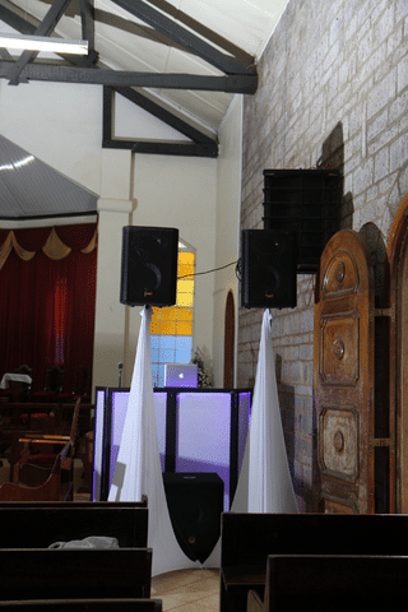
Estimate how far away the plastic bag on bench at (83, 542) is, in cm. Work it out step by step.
Edges: (48, 546), (119, 546)
Real size ≈ 25.0 cm
Apparent size = 119 - 48 = 71 px
Focal length ≈ 630 px
Depth = focal length × real size / apparent size = 630 × 25.0 / 71 = 221.8 cm
